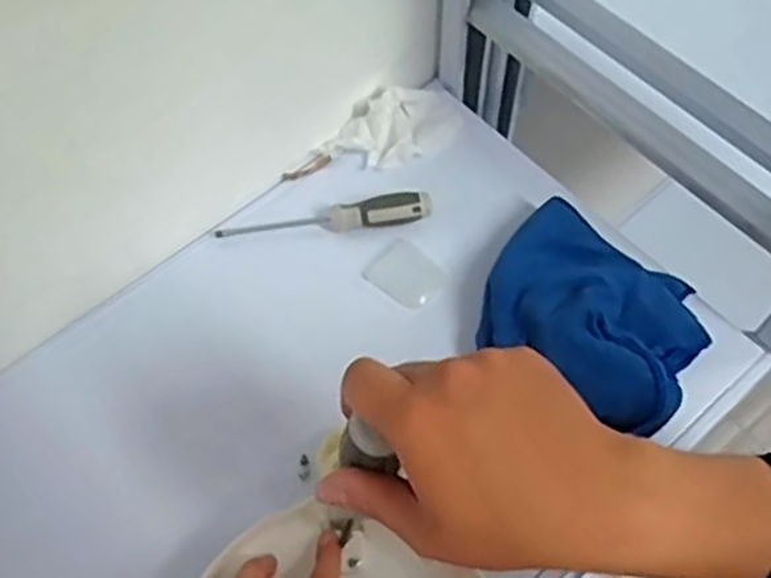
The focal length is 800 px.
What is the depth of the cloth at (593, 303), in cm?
63.2
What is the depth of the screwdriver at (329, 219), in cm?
71.3
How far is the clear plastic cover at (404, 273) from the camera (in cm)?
69.2
